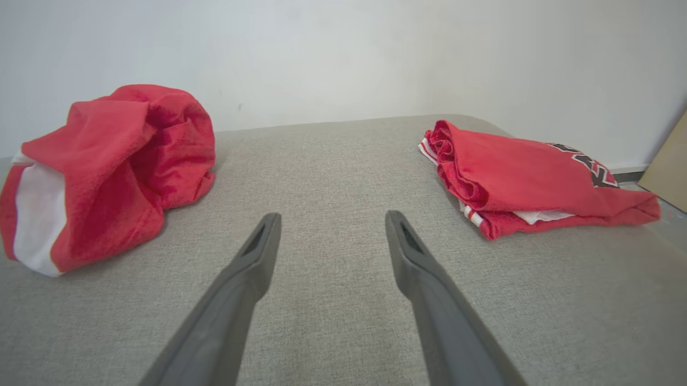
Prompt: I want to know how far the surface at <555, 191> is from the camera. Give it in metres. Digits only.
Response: 0.231

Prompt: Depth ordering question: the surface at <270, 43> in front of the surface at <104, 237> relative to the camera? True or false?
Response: false

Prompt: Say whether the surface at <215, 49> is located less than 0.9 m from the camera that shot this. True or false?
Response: true

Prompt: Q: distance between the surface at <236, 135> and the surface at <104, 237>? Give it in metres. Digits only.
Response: 0.265

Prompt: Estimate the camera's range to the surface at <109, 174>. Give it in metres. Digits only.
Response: 0.191

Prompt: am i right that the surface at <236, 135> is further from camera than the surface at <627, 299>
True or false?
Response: true

